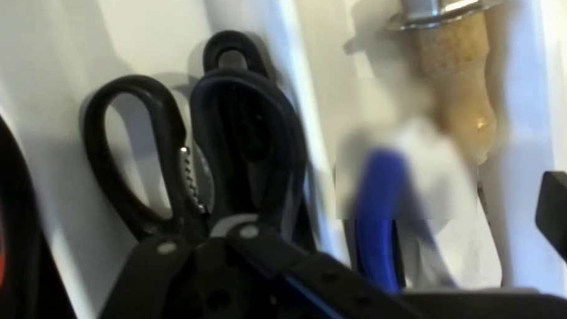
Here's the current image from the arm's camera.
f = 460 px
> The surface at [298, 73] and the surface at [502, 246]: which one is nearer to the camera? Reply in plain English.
It looks like the surface at [298, 73] is nearer.
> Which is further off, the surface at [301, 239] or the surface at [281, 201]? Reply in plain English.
the surface at [301, 239]
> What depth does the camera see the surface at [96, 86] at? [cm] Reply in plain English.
It's about 18.4 cm away.
